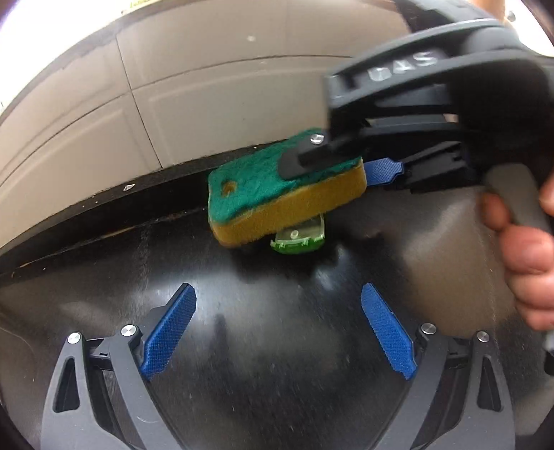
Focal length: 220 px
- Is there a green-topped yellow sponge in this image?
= yes
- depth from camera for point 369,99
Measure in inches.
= 2.2
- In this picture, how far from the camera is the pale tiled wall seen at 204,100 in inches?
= 5.2
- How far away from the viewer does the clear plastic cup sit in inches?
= no clear plastic cup visible
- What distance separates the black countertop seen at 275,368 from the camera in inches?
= 4.4
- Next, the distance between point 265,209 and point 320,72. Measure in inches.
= 4.5
